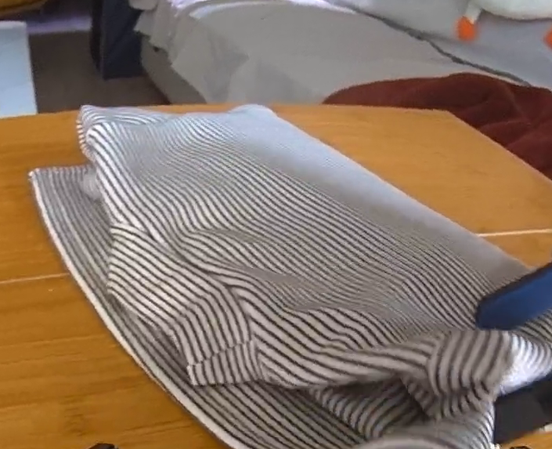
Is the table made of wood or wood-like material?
Yes, it looks like wood.
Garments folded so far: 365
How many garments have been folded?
365 garments
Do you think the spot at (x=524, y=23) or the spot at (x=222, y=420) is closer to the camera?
The spot at (x=222, y=420)
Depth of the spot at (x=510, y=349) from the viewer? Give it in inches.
7.3 inches
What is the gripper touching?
The gripper at the right edge appears to be touching the striped cloth.
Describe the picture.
A black-and-white striped garment lies partly folded on a wooden table, with a blue-tipped gripper at the right and a light grey bed or sofa with a dark red cloth behind.
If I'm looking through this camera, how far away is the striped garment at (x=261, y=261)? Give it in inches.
10.4 inches
